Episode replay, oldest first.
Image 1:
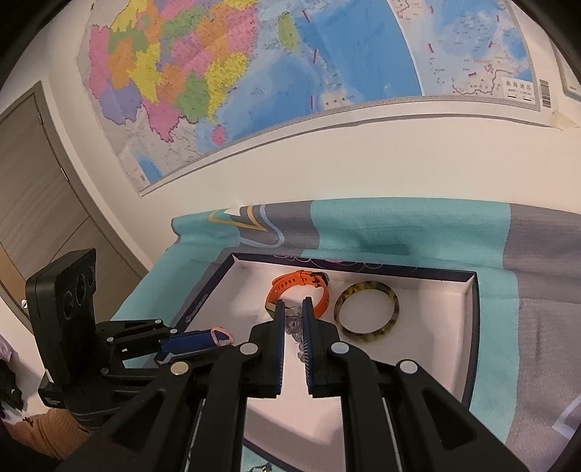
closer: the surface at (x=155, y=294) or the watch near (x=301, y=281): The watch near (x=301, y=281)
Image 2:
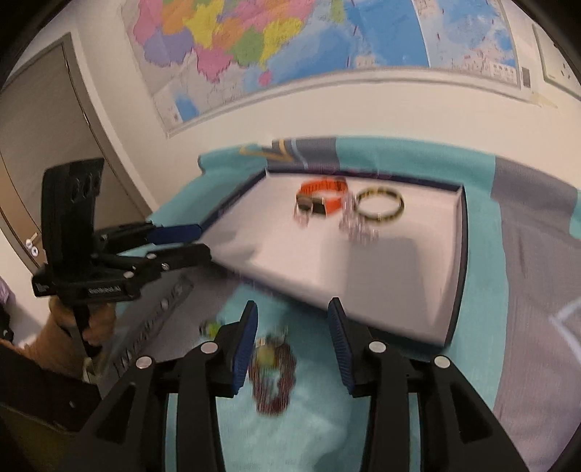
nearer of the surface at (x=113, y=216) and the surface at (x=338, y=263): The surface at (x=338, y=263)
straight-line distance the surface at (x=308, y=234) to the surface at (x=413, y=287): 12.8 cm
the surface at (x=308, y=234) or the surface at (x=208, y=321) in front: The surface at (x=208, y=321)
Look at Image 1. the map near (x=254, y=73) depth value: 19.6 cm
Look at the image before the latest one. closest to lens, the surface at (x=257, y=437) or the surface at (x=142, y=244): The surface at (x=257, y=437)
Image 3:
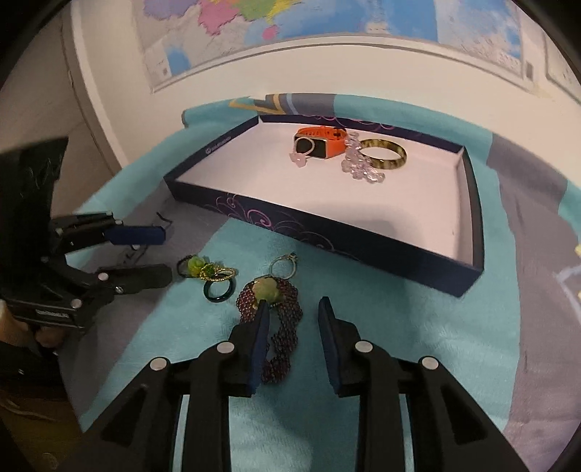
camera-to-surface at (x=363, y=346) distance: 7.5 cm
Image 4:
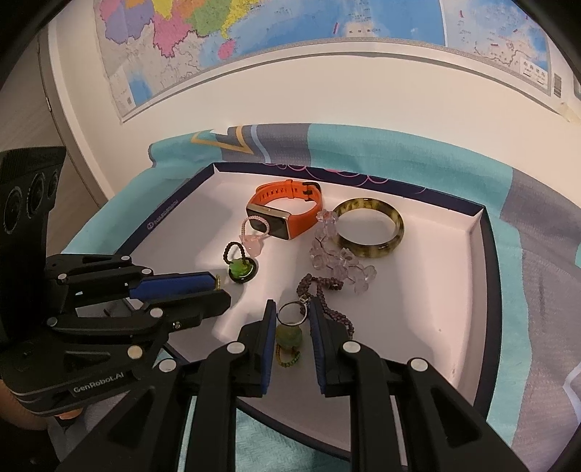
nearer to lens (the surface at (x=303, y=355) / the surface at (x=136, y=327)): The surface at (x=136, y=327)
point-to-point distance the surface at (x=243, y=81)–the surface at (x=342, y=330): 32.7 cm
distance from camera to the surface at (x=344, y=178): 18.6 cm
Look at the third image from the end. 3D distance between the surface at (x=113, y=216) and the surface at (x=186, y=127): 95.2 cm
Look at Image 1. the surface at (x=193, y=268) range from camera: 38.5 cm
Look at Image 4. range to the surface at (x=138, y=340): 7.8 cm
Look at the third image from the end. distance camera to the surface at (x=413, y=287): 16.5 cm
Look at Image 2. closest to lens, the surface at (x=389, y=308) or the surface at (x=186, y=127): The surface at (x=389, y=308)
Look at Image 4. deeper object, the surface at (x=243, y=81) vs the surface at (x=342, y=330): The surface at (x=243, y=81)
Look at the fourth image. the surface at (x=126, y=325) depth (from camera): 7.7 cm
